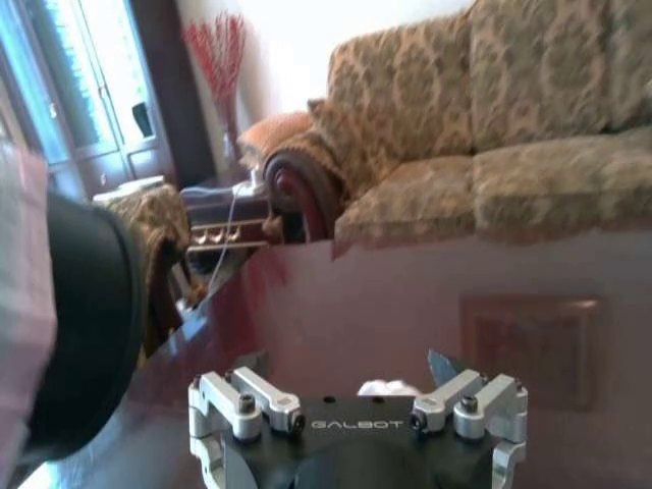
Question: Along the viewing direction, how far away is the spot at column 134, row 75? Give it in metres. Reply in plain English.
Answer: Relative to the camera, the spot at column 134, row 75 sits at a depth of 2.227 metres.

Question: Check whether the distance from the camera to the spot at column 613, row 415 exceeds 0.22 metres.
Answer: Yes.

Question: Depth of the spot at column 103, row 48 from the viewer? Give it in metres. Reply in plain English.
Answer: The distance between the lens and the spot at column 103, row 48 is 2.231 metres.

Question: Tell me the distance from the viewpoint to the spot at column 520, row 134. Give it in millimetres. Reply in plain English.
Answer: The depth of the spot at column 520, row 134 is 1515 millimetres.

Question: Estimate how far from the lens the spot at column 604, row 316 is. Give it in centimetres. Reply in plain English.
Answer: The camera is separated from the spot at column 604, row 316 by 49.2 centimetres.

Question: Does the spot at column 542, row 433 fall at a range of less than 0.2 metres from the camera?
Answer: No.

